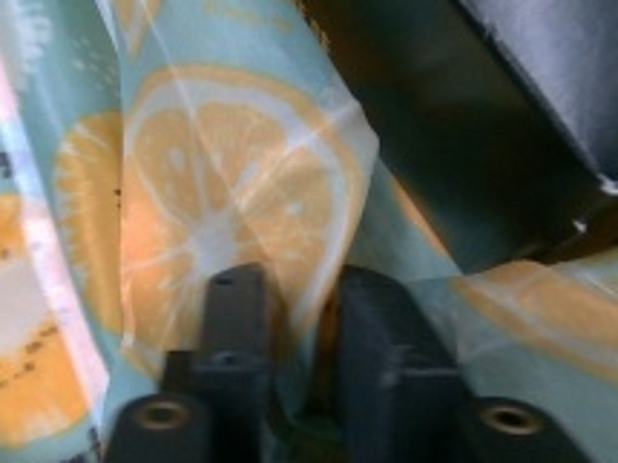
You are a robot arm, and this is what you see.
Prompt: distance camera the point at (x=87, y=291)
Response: 0.10 meters

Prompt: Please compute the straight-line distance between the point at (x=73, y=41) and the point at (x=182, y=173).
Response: 0.04 meters

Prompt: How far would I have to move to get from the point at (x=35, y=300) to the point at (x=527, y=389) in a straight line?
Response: 0.08 meters

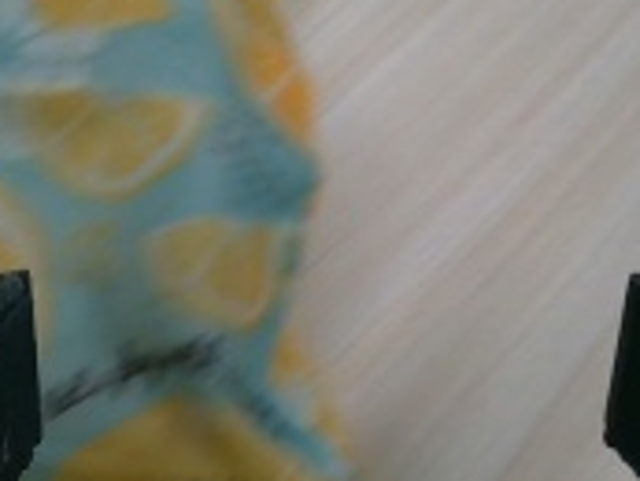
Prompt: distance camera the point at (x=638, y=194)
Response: 0.20 meters

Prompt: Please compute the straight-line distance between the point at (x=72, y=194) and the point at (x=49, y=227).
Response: 0.01 meters

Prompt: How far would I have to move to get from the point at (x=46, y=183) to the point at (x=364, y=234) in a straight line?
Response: 0.07 meters

